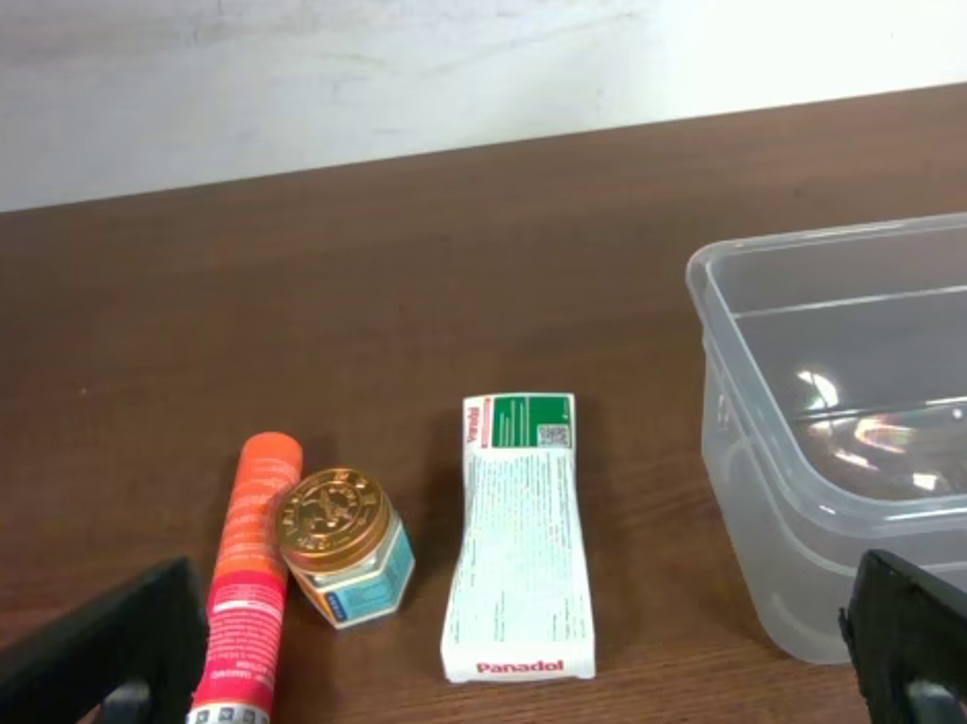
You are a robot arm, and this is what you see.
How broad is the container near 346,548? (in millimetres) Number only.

40

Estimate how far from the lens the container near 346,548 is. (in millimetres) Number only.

231

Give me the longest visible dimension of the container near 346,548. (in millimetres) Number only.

60

